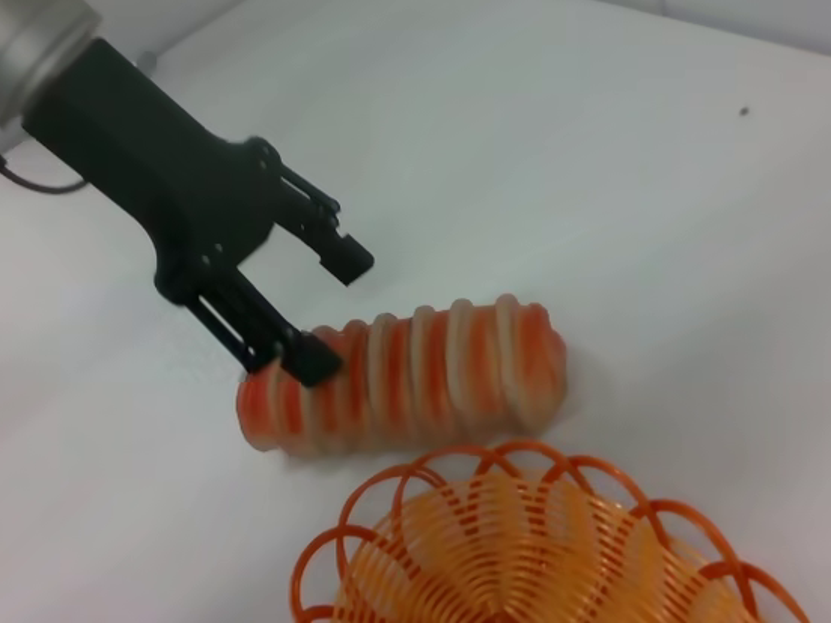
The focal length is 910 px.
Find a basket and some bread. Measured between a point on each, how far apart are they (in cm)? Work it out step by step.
Basket: at (530, 547), depth ≈ 30.9 cm
Bread: at (441, 369), depth ≈ 35.2 cm
Gap across the image ≈ 6.0 cm
Depth gap = 35.2 - 30.9 = 4.3 cm
Distance = √(gap across the image² + depth gap²) = √(6.0² + 4.3²) = 7.4 cm
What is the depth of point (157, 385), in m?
0.48
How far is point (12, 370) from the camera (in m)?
0.55
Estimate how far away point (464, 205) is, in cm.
49.3
